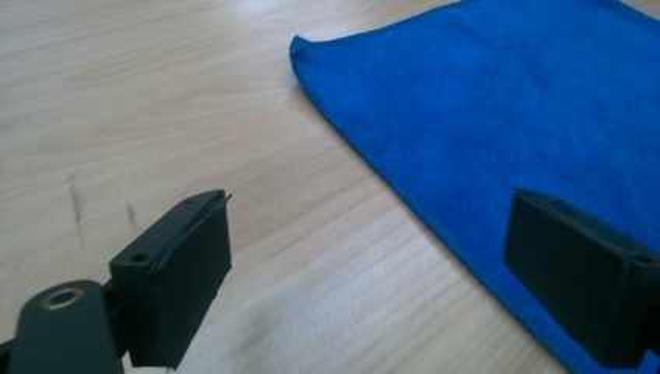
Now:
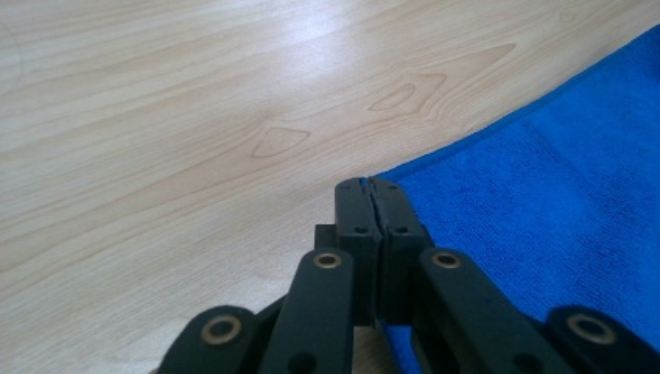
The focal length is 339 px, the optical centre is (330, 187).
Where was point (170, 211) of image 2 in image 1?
[204, 53]
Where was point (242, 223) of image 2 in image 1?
[247, 58]
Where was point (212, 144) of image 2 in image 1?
[230, 26]
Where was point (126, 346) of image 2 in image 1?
[180, 102]
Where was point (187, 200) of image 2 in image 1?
[215, 49]
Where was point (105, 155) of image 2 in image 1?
[165, 30]
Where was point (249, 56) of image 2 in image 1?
out of view
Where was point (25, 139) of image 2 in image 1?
[120, 24]
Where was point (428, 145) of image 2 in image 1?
[373, 27]
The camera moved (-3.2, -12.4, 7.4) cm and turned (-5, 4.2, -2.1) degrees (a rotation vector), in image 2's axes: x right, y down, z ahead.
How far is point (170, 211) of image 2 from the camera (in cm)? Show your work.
Match in image 1: (204, 53)
Lens distortion: small
Without the rotation = (204, 53) rotated by (5, -4.2, 2.1) degrees = (175, 7)
Parallax in y = 7 - 211 = -204 px
Pixels from centre = 7 - 187 = -180 px
Depth = (focal length * move down - pixels from centre * move ahead) / parallax = (339 * (-12.4) - (-180) * 7.4) / (-204) = (-4203.6 - (-1332)) / (-204) = -2871.6 / (-204) = 14.1 cm
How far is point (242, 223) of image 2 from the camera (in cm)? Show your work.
Match in image 1: (247, 58)
Lens distortion: small
Without the rotation = (247, 58) rotated by (5, -4.2, 2.1) degrees = (222, 16)
Parallax in y = 16 - 223 = -207 px
Pixels from centre = 16 - 187 = -171 px
Depth = (focal length * move down - pixels from centre * move ahead) / parallax = (339 * (-12.4) - (-171) * 7.4) / (-207) = (-4203.6 - (-1265.4)) / (-207) = -2938.2 / (-207) = 14.2 cm
